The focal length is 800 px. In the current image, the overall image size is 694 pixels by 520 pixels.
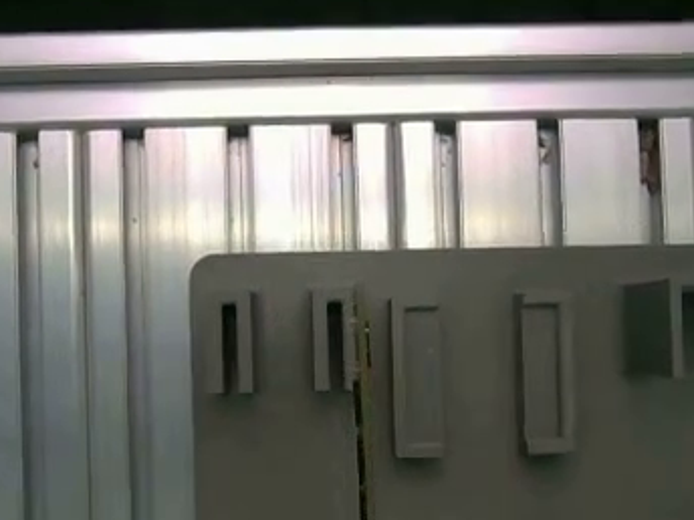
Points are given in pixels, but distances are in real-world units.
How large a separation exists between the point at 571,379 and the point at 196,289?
141 millimetres

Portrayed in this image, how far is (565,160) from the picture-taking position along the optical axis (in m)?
0.314

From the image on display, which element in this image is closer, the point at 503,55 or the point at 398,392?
the point at 398,392

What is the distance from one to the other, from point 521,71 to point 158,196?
0.150m

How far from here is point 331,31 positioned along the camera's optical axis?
1.030ft

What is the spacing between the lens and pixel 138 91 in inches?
12.19

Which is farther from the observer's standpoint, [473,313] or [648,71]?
[648,71]

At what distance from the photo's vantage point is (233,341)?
280mm

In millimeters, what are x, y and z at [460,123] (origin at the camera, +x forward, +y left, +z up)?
(313, -44, 52)

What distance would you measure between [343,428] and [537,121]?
14.1 cm

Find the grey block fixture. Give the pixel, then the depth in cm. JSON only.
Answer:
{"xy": [489, 500], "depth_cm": 29.3}

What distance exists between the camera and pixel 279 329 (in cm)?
29.4

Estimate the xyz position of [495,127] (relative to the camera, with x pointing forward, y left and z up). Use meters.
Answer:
(0.314, -0.057, 0.051)

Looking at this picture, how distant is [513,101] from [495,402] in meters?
0.116

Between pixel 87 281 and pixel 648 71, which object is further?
pixel 648 71

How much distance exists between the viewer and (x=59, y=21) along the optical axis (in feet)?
3.743

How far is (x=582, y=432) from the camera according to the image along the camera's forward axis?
0.297 meters

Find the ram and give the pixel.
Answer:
[366,440]

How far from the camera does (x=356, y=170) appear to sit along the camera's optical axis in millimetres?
310
